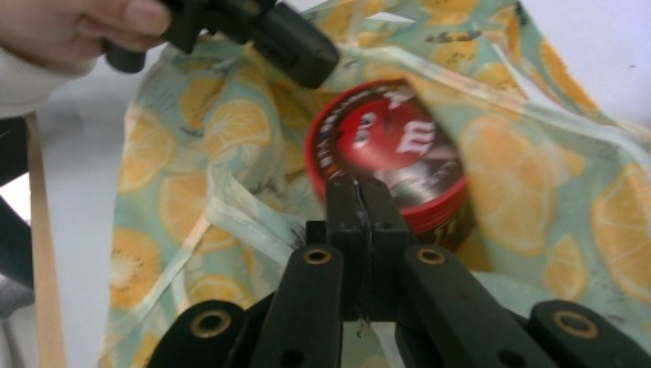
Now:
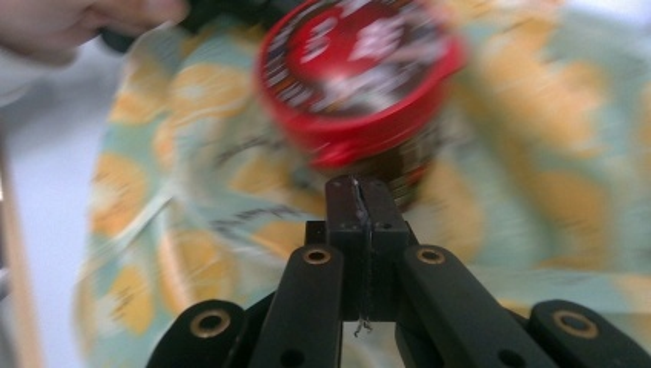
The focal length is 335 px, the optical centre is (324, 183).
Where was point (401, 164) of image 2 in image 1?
[435, 239]
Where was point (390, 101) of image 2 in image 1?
[431, 195]
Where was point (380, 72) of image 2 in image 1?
[421, 168]
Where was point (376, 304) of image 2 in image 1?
on the gripper
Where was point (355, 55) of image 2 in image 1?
[401, 148]
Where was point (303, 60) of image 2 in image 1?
[354, 146]
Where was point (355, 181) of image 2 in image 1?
on the gripper
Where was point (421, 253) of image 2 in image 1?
on the gripper
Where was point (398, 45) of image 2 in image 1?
[439, 143]
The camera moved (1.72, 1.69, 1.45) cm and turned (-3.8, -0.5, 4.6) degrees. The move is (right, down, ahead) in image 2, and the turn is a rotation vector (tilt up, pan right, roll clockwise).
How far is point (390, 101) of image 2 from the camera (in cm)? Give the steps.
In image 1: (431, 195)
Lens distortion: small
Corrected for the turn = (431, 195) rotated by (3.8, 0.5, -4.6) degrees = (434, 164)
Parallax in y = 164 − 101 = 63 px
Pixels from centre = 164 − 183 = -19 px
Depth = (focal length × move down − pixels from centre × move ahead) / parallax = (335 × 1.69 − (-19) × 1.45) / 63 = (566.15 − (-27.55)) / 63 = 593.7 / 63 = 9.4 cm
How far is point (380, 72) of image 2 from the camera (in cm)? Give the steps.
In image 1: (421, 168)
Lens distortion: small
Corrected for the turn = (421, 168) rotated by (3.8, 0.5, -4.6) degrees = (422, 138)
Parallax in y = 138 − 72 = 66 px
Pixels from centre = 138 − 183 = -45 px
Depth = (focal length × move down − pixels from centre × move ahead) / parallax = (335 × 1.69 − (-45) × 1.45) / 66 = (566.15 − (-65.25)) / 66 = 631.4 / 66 = 9.6 cm
